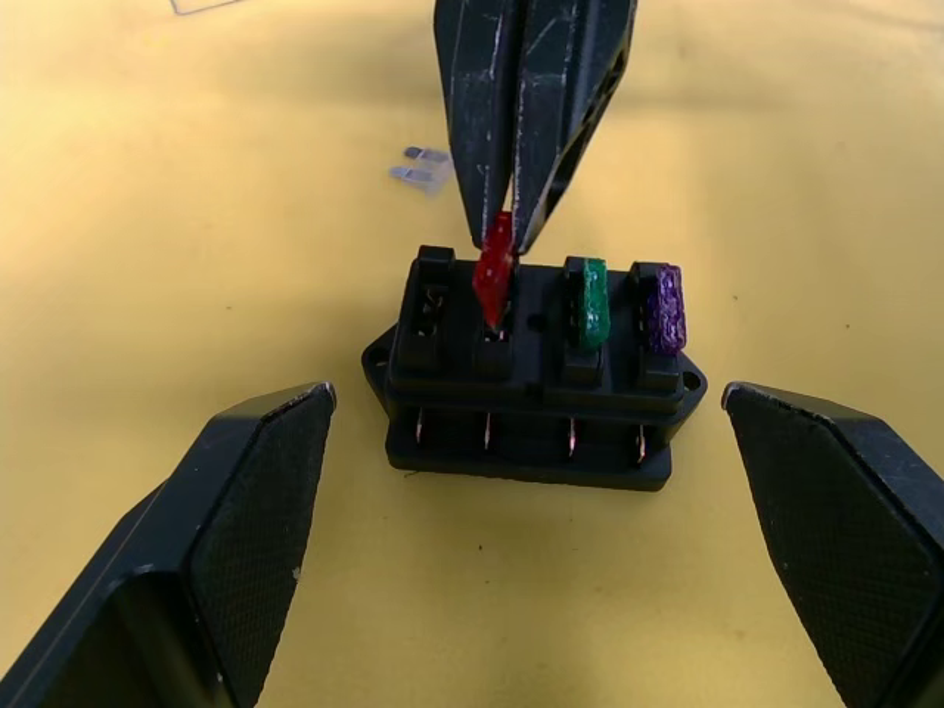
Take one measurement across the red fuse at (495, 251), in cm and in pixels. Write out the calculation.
Physical size ≈ 2.2 cm
Edges: (486, 324), (501, 211)
Size in pixels = sqrt((501 - 486)^2 + (324 - 211)^2) = 114 px
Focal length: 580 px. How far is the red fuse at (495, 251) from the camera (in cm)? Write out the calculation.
Depth = focal length * physical size / size in pixels = 580 * 2.2 / 114 = 11.2 cm
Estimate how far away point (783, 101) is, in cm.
20.8
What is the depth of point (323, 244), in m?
0.171
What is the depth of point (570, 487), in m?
0.132
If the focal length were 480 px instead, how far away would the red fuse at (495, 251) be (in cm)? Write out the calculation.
Depth = focal length * physical size / size in pixels = 480 * 2.2 / 114 = 9.3 cm
